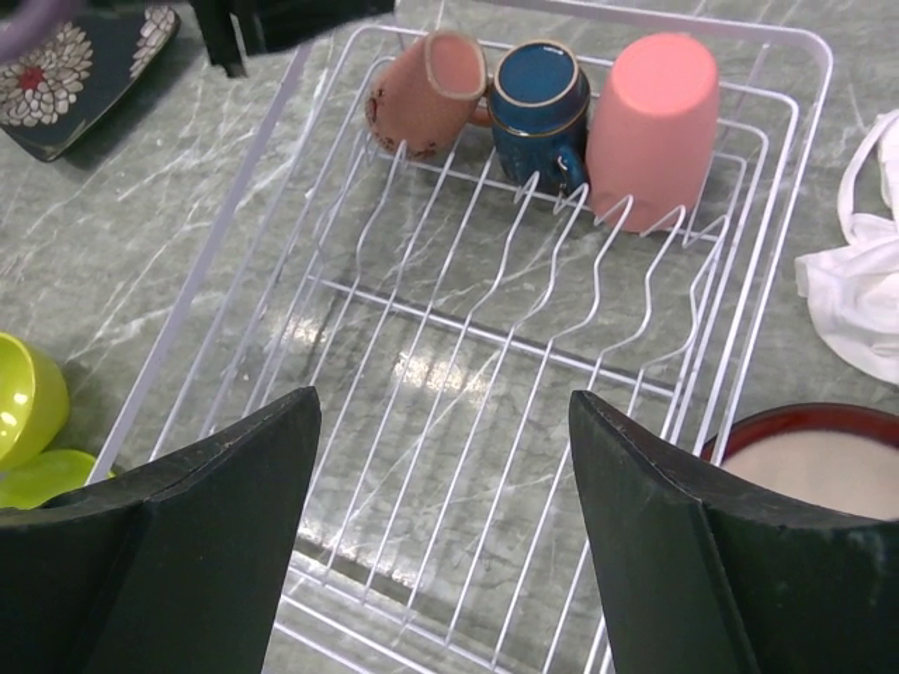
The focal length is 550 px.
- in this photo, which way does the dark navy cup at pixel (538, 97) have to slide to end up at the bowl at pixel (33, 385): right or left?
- left
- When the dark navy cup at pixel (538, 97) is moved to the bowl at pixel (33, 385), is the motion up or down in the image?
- down
